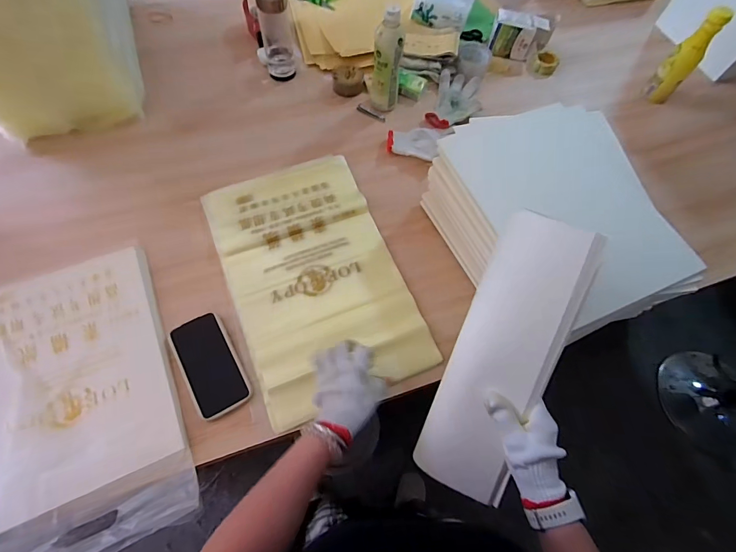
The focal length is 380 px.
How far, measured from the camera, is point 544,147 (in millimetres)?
642

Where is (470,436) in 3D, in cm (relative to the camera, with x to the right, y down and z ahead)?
(13.4, 20.9, 49.7)

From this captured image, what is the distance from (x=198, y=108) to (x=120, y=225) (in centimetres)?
30.2

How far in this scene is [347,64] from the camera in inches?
35.20

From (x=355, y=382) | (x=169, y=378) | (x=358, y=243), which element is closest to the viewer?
(x=355, y=382)

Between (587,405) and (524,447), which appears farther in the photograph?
(587,405)

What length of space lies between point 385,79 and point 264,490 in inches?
30.72

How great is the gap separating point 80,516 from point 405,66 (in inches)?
41.83

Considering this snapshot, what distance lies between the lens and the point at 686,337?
1593mm

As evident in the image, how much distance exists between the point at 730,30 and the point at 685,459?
133.3 centimetres

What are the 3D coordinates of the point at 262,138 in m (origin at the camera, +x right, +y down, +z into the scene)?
(-0.236, -0.309, 0.858)

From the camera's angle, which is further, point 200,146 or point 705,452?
point 705,452

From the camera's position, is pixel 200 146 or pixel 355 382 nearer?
pixel 355 382

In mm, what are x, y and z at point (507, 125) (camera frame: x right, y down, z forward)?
(242, -261, 661)

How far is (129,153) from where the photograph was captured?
0.807 metres

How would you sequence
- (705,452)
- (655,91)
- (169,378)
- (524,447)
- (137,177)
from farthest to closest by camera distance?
(705,452) > (655,91) > (137,177) > (169,378) > (524,447)

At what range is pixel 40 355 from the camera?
605 millimetres

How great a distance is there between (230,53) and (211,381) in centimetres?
77.0

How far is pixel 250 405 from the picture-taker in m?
0.607

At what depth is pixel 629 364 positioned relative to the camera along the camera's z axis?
1447 mm

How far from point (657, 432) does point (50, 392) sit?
5.827 ft

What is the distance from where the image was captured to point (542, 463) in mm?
438

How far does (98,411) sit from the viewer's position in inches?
22.73
